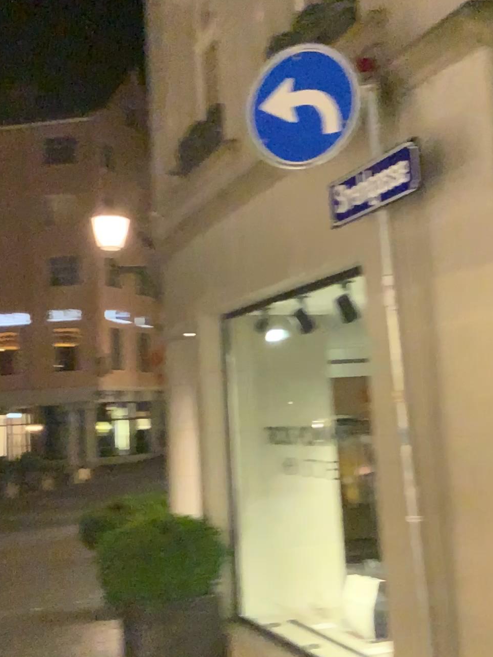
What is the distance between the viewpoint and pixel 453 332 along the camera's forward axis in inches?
132

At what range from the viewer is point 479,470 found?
128 inches

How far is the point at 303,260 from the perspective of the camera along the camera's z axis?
474 cm

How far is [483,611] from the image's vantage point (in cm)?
325

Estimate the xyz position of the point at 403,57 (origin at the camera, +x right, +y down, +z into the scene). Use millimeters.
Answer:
(680, -1175, 3540)

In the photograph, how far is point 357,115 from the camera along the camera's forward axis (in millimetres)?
4069

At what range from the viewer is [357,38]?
13.6 ft

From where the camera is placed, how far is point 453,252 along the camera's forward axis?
336cm

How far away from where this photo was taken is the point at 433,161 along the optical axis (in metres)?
3.36

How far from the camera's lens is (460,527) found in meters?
3.36

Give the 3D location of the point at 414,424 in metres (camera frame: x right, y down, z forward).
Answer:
(0.69, 0.39, 3.35)
